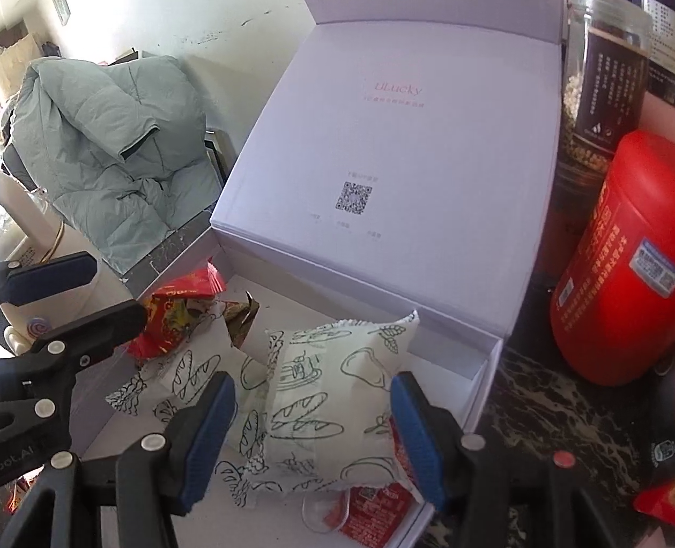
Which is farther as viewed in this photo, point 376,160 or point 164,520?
point 376,160

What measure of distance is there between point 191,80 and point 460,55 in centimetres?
78.3

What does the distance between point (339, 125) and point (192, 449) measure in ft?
0.700

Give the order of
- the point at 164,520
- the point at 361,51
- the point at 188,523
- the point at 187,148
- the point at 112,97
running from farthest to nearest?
the point at 187,148 → the point at 112,97 → the point at 361,51 → the point at 188,523 → the point at 164,520

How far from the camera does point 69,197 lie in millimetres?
521

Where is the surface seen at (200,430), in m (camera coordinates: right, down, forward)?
(-0.037, 0.043, 0.078)

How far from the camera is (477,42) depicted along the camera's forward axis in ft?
0.618

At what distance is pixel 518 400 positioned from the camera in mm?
185

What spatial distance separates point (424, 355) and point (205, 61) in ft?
2.563

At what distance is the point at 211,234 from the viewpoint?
24.9 centimetres

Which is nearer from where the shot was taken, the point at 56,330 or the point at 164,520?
the point at 164,520

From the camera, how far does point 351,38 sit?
0.234m

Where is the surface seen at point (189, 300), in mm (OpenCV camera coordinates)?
(-79, 13, 163)

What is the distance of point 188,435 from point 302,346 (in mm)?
86

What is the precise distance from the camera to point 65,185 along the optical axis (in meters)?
0.513

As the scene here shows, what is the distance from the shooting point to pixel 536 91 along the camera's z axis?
0.542ft

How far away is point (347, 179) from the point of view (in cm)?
20.5

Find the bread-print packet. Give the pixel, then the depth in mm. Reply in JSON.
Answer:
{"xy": [329, 403], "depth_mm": 128}
